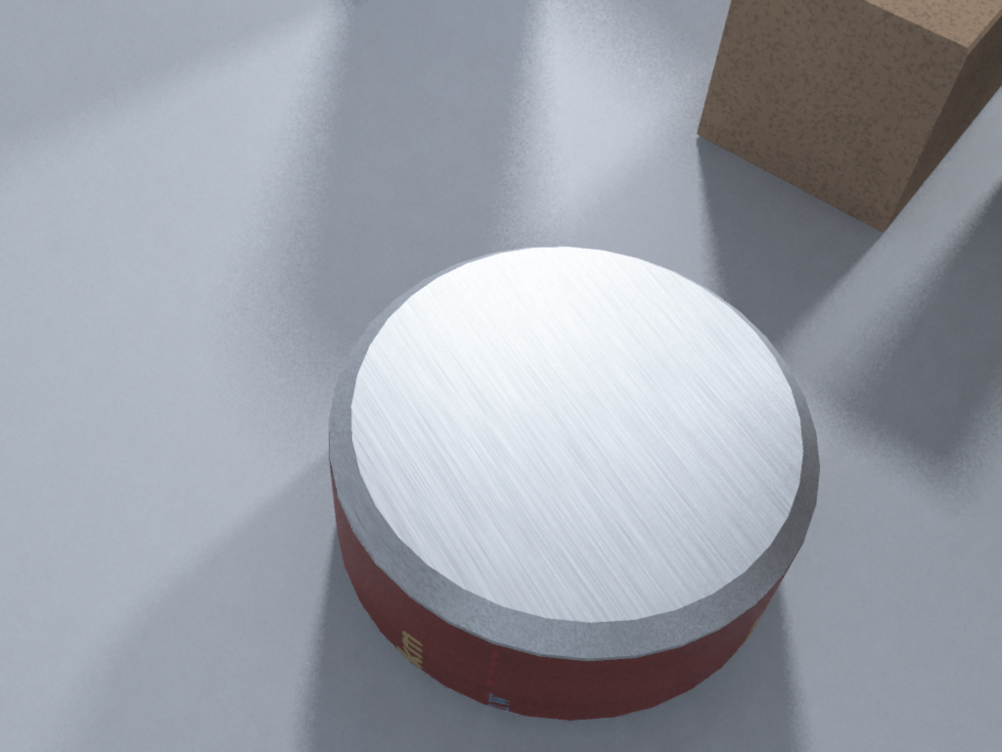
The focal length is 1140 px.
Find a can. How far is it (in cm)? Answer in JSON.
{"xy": [568, 480], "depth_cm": 18.6}
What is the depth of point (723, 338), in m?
0.206
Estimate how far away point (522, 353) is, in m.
0.201
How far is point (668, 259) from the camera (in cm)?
26.5
